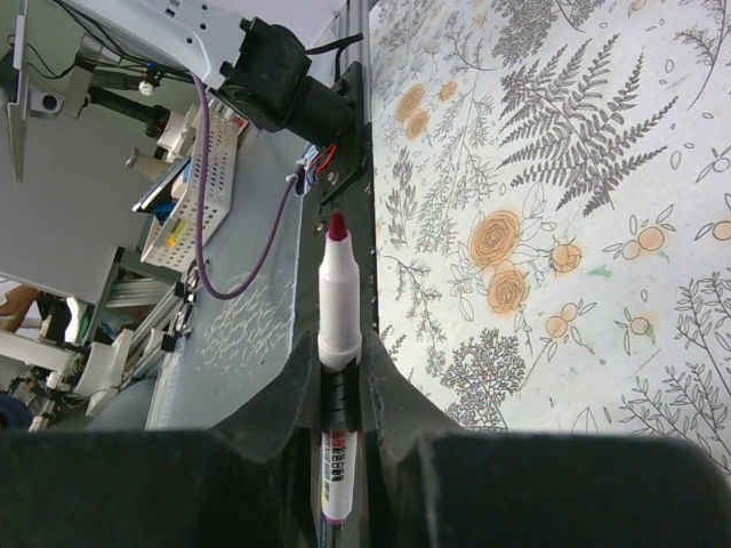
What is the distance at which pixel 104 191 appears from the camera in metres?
2.326

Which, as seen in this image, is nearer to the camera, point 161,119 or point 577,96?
point 577,96

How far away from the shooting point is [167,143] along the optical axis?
4.758 feet

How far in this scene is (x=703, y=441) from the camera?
0.193 meters

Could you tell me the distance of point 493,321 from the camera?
11.65 inches

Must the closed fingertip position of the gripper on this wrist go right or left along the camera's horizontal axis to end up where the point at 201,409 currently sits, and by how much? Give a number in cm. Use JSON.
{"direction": "left", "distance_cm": 20.0}

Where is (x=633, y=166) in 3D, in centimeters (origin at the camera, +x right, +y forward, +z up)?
(13.8, 26.1, 5.6)

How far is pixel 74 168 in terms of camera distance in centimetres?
227.2

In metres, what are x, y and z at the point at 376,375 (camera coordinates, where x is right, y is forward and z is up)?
(0.002, 0.103, -0.021)

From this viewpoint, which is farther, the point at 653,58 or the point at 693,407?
the point at 653,58

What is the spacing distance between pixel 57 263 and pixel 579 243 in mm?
2419

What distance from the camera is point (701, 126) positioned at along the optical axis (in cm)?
24.0

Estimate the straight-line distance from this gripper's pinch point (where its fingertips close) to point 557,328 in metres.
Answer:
0.155

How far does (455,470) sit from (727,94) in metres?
0.278

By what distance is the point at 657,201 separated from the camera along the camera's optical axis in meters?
0.243

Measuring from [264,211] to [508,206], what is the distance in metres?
0.453

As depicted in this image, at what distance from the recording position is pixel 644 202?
0.817 feet

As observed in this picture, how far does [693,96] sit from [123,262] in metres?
2.457

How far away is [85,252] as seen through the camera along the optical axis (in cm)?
223.2

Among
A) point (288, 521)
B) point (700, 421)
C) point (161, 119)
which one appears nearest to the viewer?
point (288, 521)

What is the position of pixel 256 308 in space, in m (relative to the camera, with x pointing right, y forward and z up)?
(-0.131, 0.588, -0.042)

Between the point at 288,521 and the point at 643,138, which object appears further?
the point at 643,138

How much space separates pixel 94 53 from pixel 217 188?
30.2cm

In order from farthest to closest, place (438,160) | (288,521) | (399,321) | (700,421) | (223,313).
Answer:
(223,313) > (438,160) > (399,321) > (700,421) > (288,521)

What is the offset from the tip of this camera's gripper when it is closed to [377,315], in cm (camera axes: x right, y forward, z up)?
(1.6, 24.2, -1.3)

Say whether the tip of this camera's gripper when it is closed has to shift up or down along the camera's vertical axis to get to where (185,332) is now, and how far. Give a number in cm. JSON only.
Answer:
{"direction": "down", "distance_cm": 7.5}

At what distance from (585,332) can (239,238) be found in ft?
1.949
